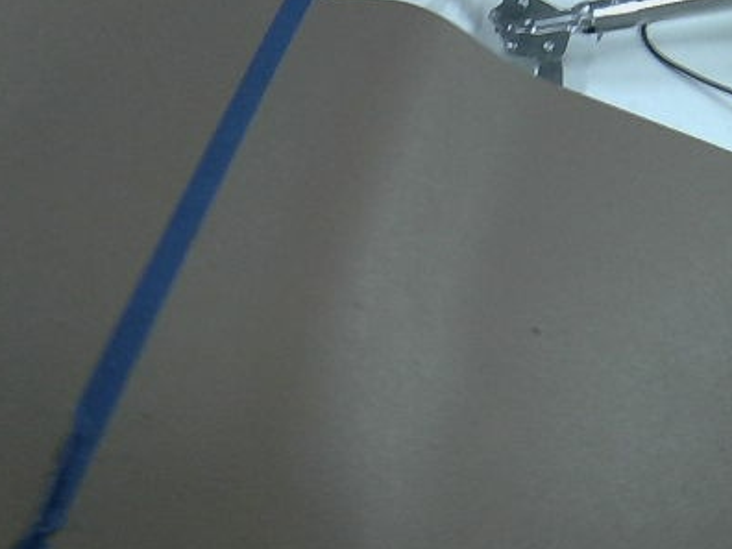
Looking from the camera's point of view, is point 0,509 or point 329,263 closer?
point 0,509

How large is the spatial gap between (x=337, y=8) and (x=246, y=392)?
0.17 m

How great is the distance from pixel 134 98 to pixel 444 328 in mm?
135

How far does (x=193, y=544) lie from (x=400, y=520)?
0.06m

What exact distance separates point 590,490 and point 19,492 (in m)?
0.17

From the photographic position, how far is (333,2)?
0.35 m

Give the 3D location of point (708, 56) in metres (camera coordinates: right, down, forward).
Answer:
(0.216, -0.137, 0.549)

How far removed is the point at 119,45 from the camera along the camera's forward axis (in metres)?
0.32

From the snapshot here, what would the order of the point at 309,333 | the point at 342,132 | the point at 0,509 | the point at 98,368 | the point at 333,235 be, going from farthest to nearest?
1. the point at 342,132
2. the point at 333,235
3. the point at 309,333
4. the point at 98,368
5. the point at 0,509

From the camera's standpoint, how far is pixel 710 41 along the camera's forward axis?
0.56 metres

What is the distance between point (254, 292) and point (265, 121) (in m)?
0.07

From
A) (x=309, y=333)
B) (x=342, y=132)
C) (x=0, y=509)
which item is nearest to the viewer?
(x=0, y=509)

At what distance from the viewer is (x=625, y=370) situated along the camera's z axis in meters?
0.29

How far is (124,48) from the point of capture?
1.034ft

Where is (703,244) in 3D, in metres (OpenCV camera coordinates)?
(0.127, -0.011, 0.326)

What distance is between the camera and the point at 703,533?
0.27 metres

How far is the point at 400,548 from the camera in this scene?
242mm

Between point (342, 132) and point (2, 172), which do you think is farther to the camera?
point (342, 132)

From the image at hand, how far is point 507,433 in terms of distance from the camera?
0.880 ft

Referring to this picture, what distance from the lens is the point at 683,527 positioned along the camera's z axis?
0.26 m

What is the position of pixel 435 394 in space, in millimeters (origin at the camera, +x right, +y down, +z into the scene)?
(22, 38, 270)

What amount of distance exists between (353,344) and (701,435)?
12.0 centimetres

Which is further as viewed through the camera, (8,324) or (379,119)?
(379,119)
